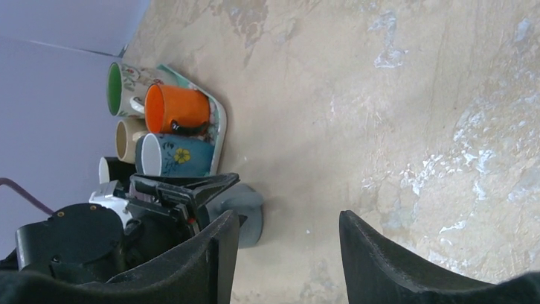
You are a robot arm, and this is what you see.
Question: If I pad the canvas so the orange mug ends up centred, which side needs the extra padding, left or right?
Answer: left

Question: Rotate this image 180 degrees: would the yellow flower at (182, 154) then appear higher than the orange mug?
Answer: yes

Question: If this picture were projected onto a translucent screen, which side would the yellow flower at (182, 154) be on for someone watching from behind it: left or right?
Answer: right

Question: In a y-up frame laid over the photo, is the y component of the offset vector from the yellow flower at (182, 154) toward the orange mug positive or negative?
Answer: positive

